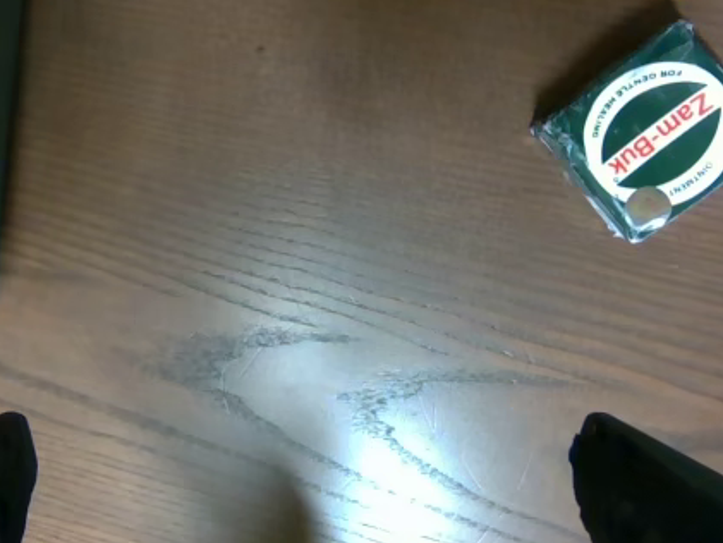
In the wrist camera image, does the gripper need to move up or down to point straight at the small green Zam-Buk box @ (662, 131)?
Up.
Give the horizontal offset in the image from the fingertips to the small green Zam-Buk box.
Right by 142 millimeters.
Along the approach direction, how far must the gripper still advance to reach the small green Zam-Buk box?
143 millimeters.
